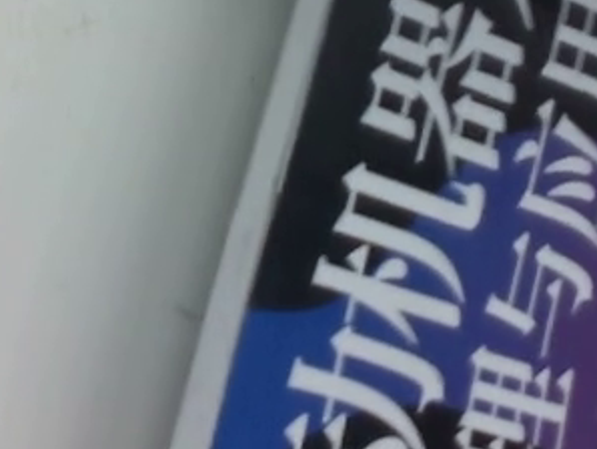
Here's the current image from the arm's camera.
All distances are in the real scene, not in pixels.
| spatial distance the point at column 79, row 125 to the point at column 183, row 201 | 1in. |
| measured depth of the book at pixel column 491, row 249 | 9in. |
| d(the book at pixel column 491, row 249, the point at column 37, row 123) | 4in. |
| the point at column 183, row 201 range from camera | 10in. |
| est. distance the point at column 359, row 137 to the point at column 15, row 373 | 3in. |
